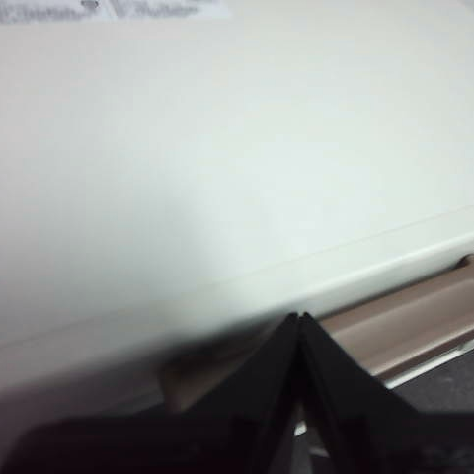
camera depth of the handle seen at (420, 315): 15 cm
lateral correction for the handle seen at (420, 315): Right: 4 cm
